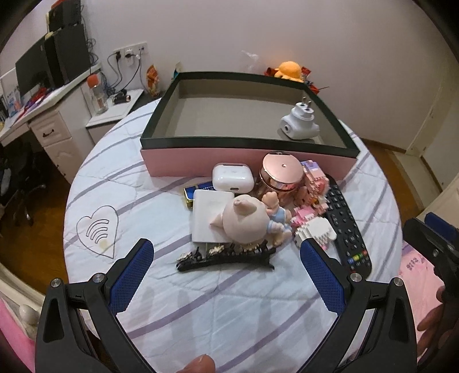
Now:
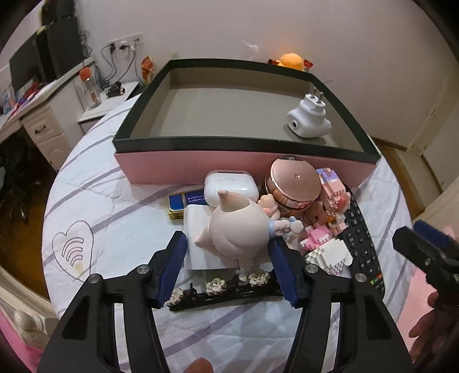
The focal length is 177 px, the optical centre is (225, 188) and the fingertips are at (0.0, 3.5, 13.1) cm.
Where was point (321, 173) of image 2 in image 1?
[304, 164]
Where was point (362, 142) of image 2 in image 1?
[345, 141]
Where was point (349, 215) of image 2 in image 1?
[333, 200]
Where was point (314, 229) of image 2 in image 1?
[301, 209]
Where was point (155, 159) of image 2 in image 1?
[174, 154]
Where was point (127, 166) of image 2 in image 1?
[149, 161]
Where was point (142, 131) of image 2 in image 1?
[160, 133]
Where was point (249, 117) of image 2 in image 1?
[248, 123]
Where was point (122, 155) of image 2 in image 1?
[146, 151]
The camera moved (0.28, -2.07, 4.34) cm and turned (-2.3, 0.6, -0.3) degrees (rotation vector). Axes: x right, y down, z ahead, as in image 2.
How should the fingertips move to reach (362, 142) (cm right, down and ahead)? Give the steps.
Same point in image 1: (345, 141)
Lens distortion: too large to triangulate
Depth ≈ 17.5 cm
Right of the camera ≈ 18.0 cm
Down from the camera ≈ -6.1 cm
Offset = (right, down, depth) - fingertips = (18.0, -6.1, 17.5) - (0.0, 3.5, 13.1) = (18.0, -9.6, 4.4) cm
Between the fingers? no
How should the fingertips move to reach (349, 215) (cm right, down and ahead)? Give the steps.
Same point in image 1: (333, 200)
Lens distortion: too large to triangulate
Depth ≈ 15.1 cm
Right of the camera ≈ 13.1 cm
Down from the camera ≈ 2.8 cm
Offset = (right, down, depth) - fingertips = (13.1, 2.8, 15.1) - (0.0, 3.5, 13.1) = (13.1, -0.7, 2.0) cm
Between the fingers? no
